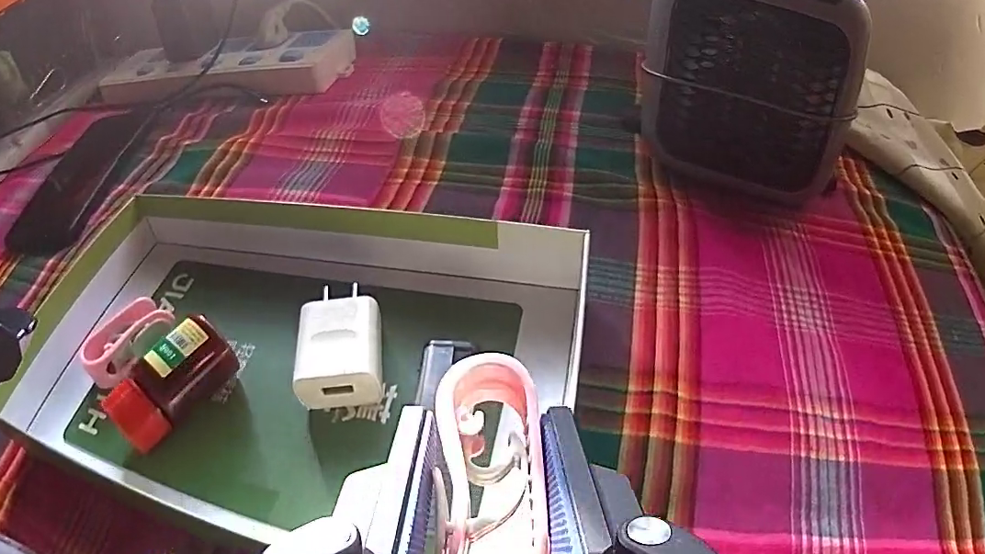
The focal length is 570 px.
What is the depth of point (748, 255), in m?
0.267
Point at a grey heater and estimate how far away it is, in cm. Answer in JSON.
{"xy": [757, 45], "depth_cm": 23.8}
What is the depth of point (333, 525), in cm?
8.1
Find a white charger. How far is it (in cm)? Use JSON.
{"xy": [338, 339], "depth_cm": 21.2}
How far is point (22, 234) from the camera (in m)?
0.298
